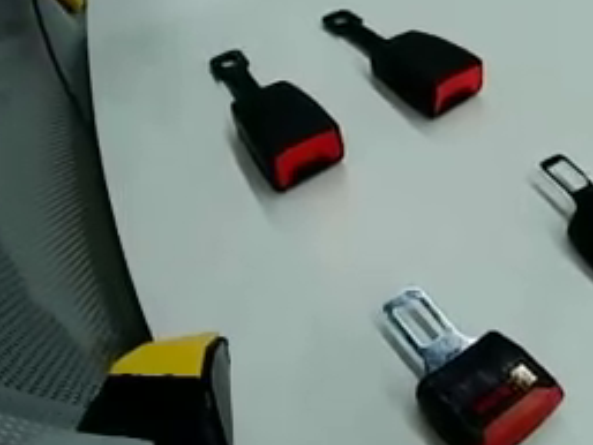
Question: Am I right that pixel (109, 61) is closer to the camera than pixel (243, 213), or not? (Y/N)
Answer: N

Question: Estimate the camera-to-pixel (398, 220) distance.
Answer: 0.279 m

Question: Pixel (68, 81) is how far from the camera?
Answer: 0.419 m

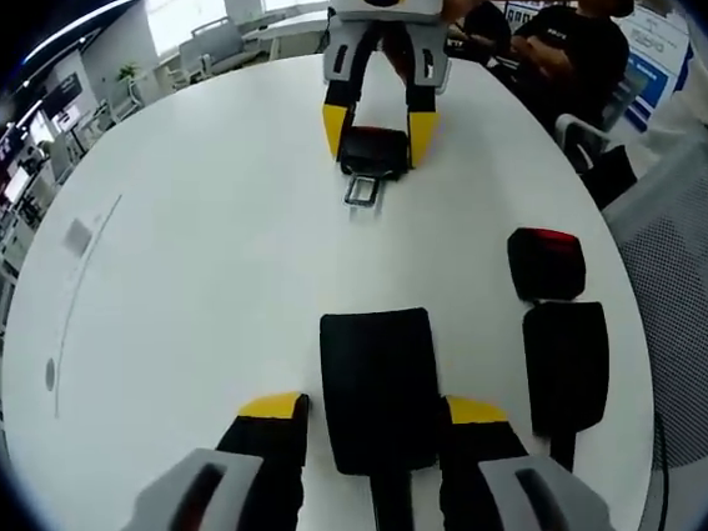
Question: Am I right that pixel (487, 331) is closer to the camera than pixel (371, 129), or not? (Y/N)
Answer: Y

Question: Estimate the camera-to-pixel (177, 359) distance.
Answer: 0.134 m

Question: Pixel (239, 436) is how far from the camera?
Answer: 0.066 m

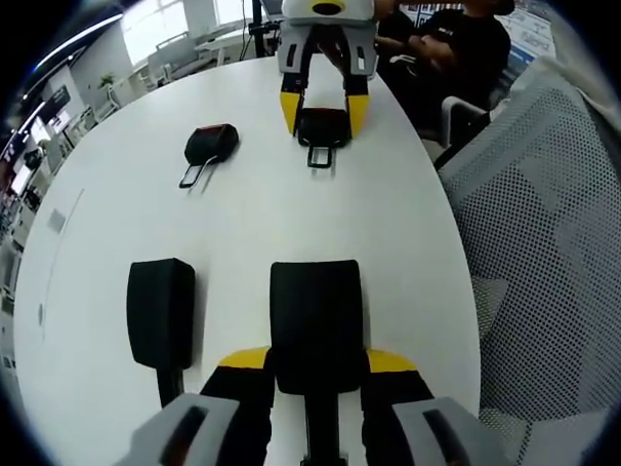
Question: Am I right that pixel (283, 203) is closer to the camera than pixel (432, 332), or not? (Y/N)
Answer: N

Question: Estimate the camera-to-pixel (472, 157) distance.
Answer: 0.157 m

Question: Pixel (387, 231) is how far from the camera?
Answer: 0.162 m

